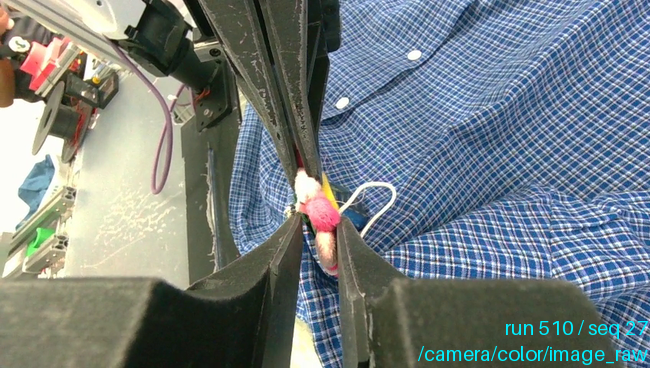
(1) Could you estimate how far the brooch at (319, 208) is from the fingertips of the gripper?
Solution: 0.6 inches
